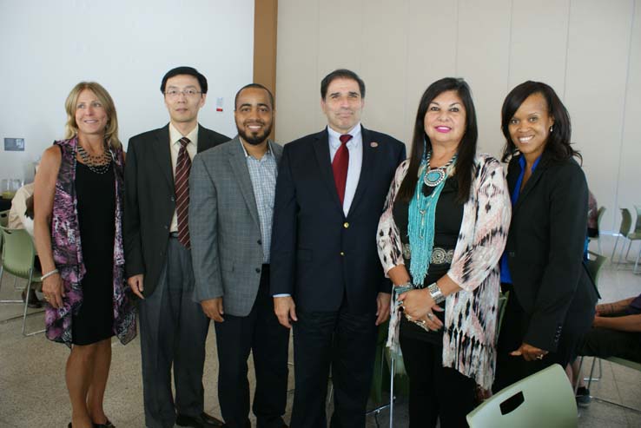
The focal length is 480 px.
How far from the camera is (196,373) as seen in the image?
271 centimetres

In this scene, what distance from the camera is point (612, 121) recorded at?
26.0ft

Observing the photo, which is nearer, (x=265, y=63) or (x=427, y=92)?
(x=427, y=92)

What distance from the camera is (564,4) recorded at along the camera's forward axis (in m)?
7.84

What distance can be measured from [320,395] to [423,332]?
27.2 inches

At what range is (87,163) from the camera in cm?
246

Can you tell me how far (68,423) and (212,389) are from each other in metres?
0.87

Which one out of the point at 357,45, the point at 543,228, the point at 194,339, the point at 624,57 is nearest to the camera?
the point at 543,228

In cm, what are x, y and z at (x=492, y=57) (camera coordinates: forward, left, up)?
(834, -301, 274)

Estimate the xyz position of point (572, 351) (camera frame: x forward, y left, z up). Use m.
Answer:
(1.99, -1.06, -0.58)

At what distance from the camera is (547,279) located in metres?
1.87

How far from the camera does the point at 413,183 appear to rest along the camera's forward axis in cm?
202

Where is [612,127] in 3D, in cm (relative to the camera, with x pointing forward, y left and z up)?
(794, -488, 145)

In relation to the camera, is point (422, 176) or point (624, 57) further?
point (624, 57)

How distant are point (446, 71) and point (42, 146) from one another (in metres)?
6.65

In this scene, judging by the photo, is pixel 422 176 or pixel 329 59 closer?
pixel 422 176

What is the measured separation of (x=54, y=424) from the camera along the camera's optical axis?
2.78 metres

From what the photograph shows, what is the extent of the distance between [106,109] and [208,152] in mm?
642

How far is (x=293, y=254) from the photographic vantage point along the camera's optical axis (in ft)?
7.32

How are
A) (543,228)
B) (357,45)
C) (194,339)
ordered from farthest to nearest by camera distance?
(357,45) > (194,339) > (543,228)

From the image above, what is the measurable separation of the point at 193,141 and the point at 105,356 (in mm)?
1281

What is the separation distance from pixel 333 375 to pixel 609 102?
7.68 meters

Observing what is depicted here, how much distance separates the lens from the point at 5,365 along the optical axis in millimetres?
3543
